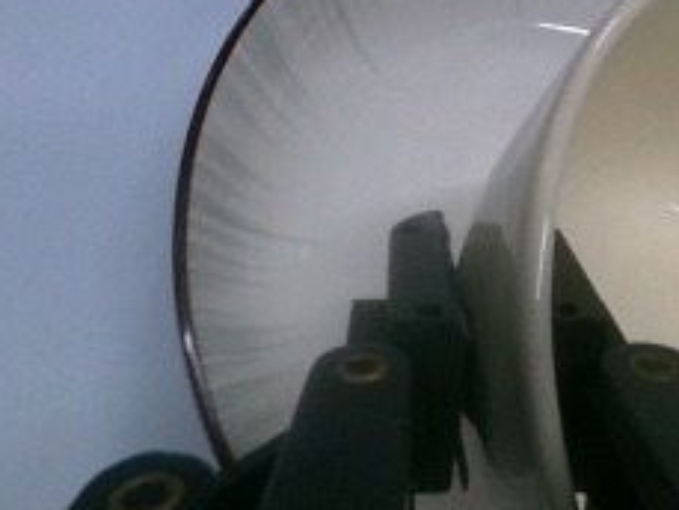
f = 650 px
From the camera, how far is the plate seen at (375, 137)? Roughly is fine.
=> Somewhere near 6 inches.
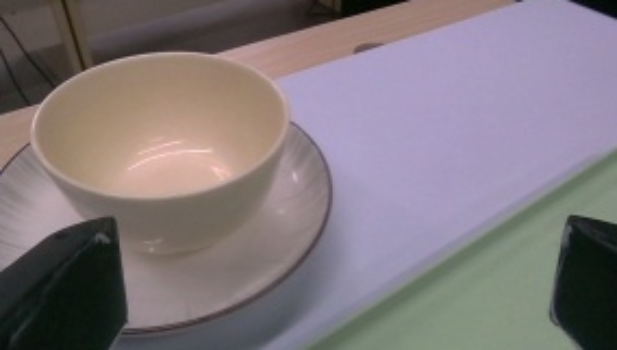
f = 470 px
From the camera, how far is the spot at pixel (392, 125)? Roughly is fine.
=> Somewhere near 14 inches.
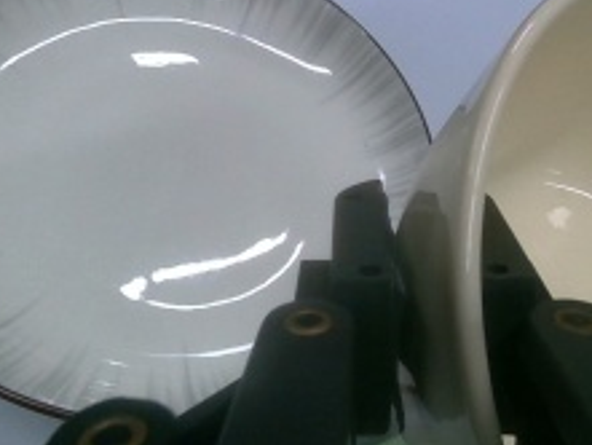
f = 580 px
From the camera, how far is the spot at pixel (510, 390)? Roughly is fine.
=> Somewhere near 3 inches.
